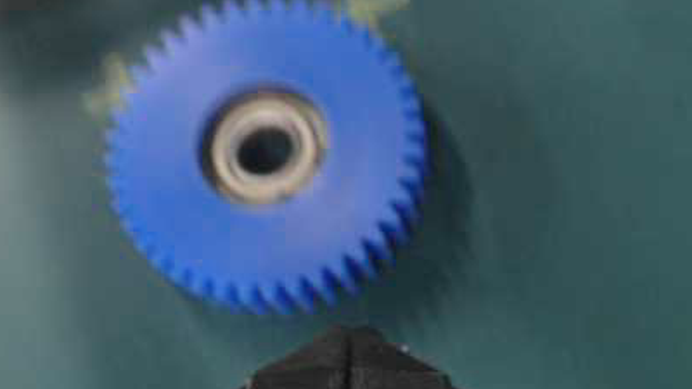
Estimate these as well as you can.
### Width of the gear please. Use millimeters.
about 82 mm

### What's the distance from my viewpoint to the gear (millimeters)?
about 295 mm

